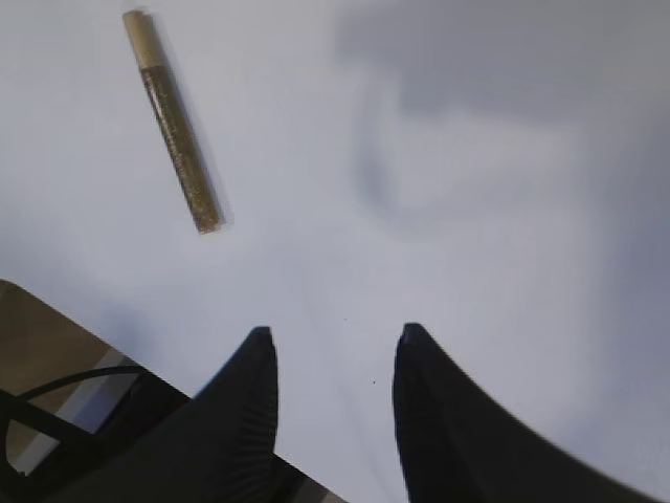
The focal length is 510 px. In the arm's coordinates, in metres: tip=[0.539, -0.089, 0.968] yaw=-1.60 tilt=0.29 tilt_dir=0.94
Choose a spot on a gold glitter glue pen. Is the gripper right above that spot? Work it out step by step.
Gold glitter glue pen: at (157, 78)
Where the gripper would land: (399, 197)
Error right in the picture ≈ -0.138 m
Error up in the picture ≈ 0.063 m
Picture right, in the arm's axes = (cos(yaw), sin(yaw)) = (cos(-1.60), sin(-1.60)) = (-0.029, -1.000)
Picture up, in the arm's axes = (-sin(yaw), cos(yaw)) = (1.000, -0.029)
Move = error right · picture right + error up · picture up = -0.138 · (-0.029, -1.000) + 0.063 · (1.000, -0.029) = (0.067, 0.136) m
Goal = tip + move = (0.539, -0.089) + (0.067, 0.136) = (0.606, 0.047) m
Length of the move = √(0.067² + 0.136²) = 0.152 m
Lined up (within 0.02 m)? 0.152 ≥ 0.02, so no
